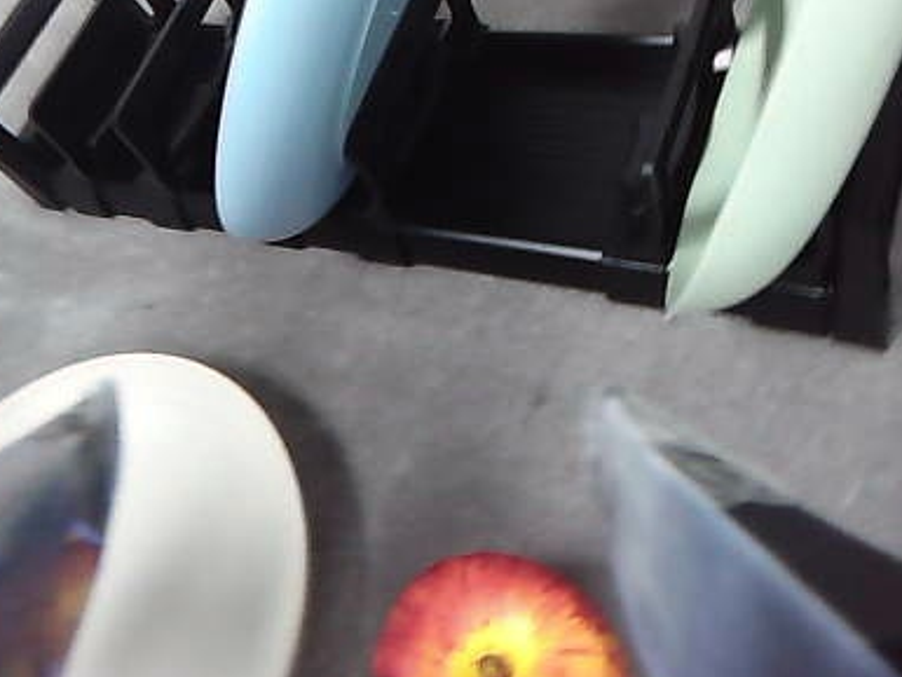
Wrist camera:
Operator: How far must the arm move sideways so the gripper is aligned with the apple located at (493, 640)?
Robot: 3.6 cm to the right
Operator: Find the depth of the apple located at (493, 640).
Robot: around 28.3 cm
Operator: Using the camera on my hand, how far up or down is the apple located at (493, 640) from where I point?
Robot: 13.6 cm down
